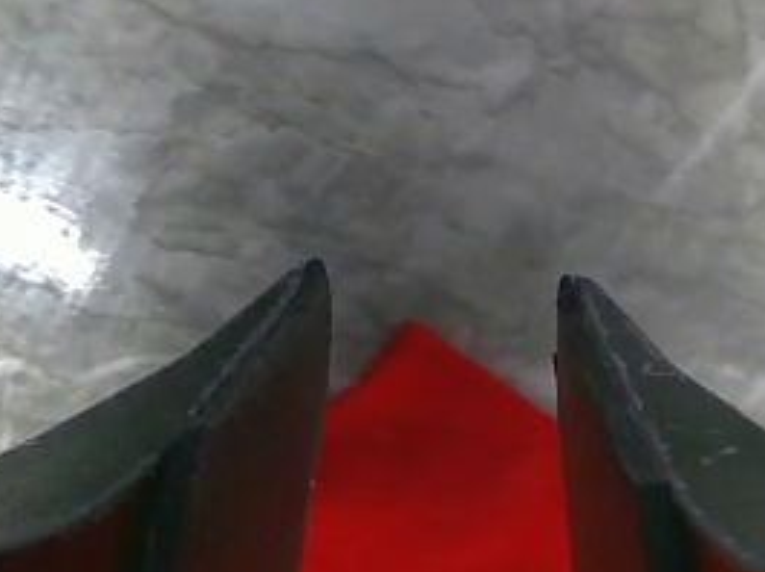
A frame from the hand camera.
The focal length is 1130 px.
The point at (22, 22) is 0 cm above the counter.
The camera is 14 cm above the counter.
